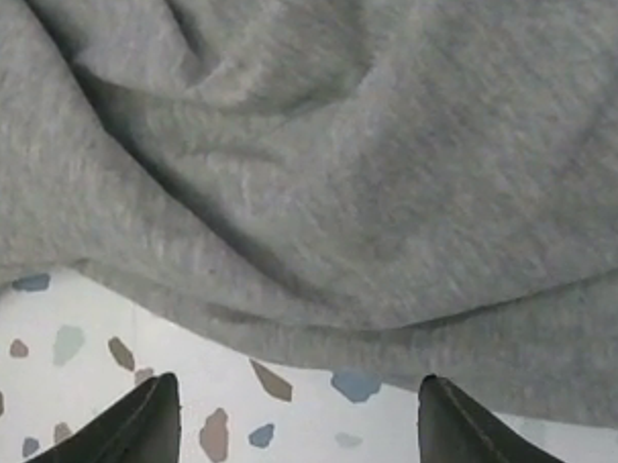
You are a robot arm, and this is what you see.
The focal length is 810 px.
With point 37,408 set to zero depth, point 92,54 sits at -6 cm.
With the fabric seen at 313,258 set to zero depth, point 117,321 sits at 7 cm.
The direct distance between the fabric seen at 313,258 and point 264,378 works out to 6 cm.
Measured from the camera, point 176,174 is 24 cm away.
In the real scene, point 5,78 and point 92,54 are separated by 3 cm, point to point.
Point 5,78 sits 24 cm from the camera.
